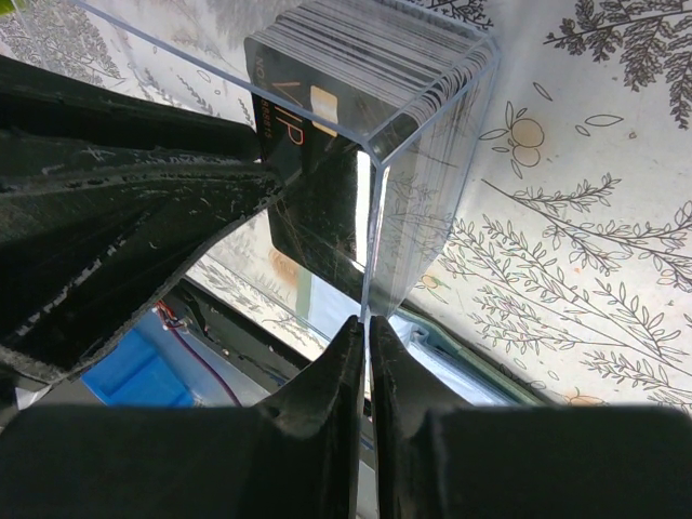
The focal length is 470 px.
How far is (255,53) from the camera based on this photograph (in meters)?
0.123

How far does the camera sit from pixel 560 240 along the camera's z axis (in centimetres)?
15.6

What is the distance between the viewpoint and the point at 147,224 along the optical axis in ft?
0.395

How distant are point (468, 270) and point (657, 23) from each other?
0.367 feet

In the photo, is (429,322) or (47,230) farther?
(429,322)

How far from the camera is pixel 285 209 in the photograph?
0.528 ft

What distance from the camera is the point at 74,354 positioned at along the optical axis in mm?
127

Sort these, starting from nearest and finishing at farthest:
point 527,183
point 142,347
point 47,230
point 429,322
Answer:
point 47,230 < point 527,183 < point 429,322 < point 142,347

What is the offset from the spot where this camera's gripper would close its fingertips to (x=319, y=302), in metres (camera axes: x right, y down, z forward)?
(-0.024, 0.008, 0.155)

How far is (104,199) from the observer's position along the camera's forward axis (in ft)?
0.354

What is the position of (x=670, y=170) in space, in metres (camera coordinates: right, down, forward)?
(0.086, -0.024, 0.119)

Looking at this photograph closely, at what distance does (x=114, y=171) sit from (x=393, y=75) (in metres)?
0.067

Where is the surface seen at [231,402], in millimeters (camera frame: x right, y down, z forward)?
(-174, 219, 722)

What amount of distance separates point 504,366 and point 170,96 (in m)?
0.223

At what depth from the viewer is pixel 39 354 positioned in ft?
0.383

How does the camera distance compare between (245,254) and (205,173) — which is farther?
(245,254)

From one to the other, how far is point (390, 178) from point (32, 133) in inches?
3.43

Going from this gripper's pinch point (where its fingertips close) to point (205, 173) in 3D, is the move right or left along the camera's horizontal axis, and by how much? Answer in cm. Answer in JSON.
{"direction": "left", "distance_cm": 4.2}

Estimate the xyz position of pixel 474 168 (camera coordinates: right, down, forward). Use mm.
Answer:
(44, -31, 159)

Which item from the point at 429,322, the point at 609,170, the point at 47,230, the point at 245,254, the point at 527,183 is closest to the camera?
the point at 47,230

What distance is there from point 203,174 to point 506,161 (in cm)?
9.4

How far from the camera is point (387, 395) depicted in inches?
3.37

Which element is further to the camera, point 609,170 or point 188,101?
point 188,101

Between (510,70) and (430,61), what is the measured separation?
29mm

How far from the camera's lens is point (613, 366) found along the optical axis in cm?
17.7

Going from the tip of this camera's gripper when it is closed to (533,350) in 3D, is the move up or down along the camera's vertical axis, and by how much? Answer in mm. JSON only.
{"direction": "down", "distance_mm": 20}

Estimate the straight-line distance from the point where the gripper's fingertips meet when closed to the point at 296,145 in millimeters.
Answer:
58
